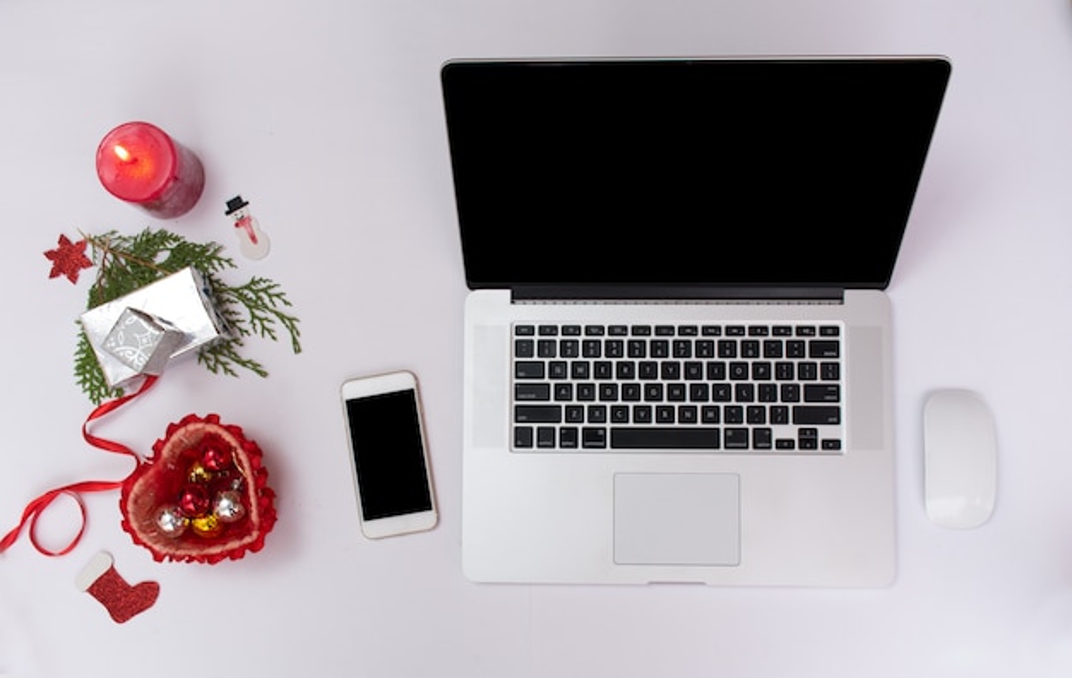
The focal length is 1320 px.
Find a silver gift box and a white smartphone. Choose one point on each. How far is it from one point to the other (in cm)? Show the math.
Silver gift box: pixel (163, 305), depth ≈ 108.9 cm
White smartphone: pixel (389, 454), depth ≈ 109.9 cm
Difference in the image plane ≈ 22.2 cm
Depth difference = 109.9 − 108.9 = 1.0 cm
Straight-line distance = √(difference in the image plane² + depth difference²) = √(22.2² + 1.0²) = 22.2 cm
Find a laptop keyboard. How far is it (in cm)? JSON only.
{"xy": [680, 387], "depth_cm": 108.1}
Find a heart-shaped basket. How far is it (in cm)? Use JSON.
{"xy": [199, 495], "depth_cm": 106.0}
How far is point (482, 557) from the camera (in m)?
1.08
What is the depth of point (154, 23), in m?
1.15
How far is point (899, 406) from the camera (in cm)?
109.4
